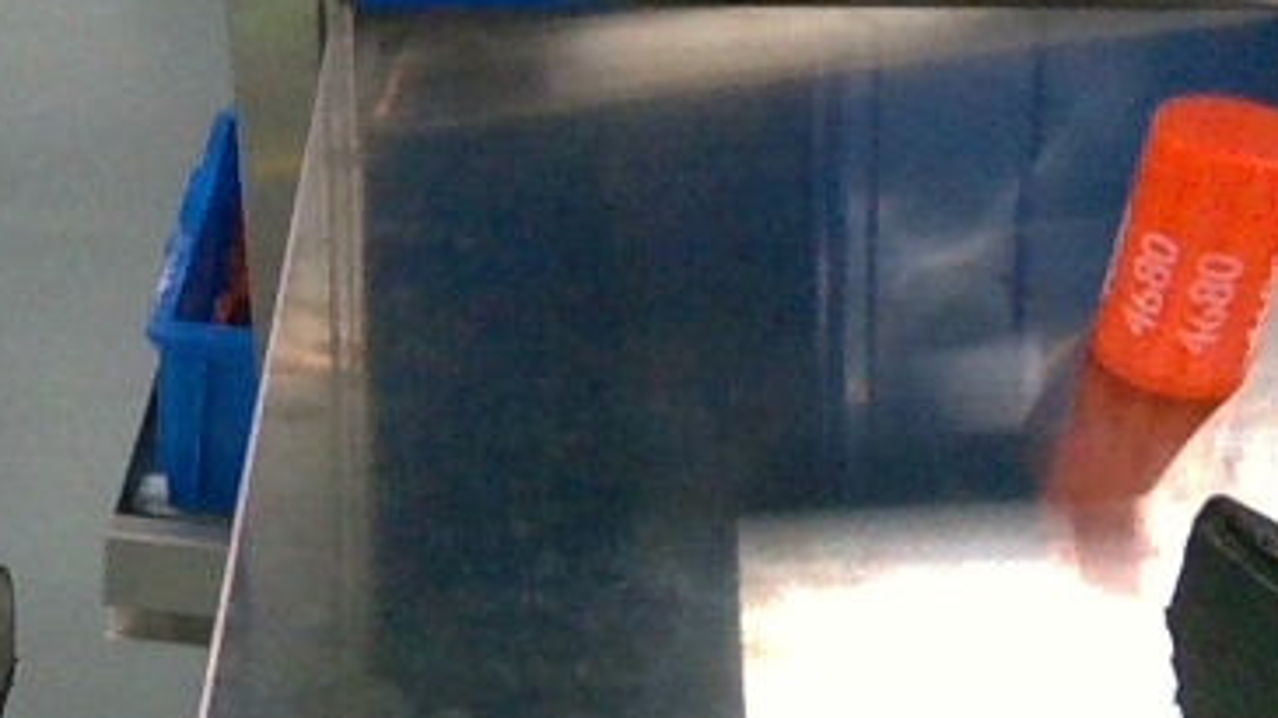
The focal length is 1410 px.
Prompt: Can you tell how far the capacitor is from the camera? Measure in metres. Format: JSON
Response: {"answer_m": 0.408}

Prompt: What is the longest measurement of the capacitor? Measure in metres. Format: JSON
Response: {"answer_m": 0.093}

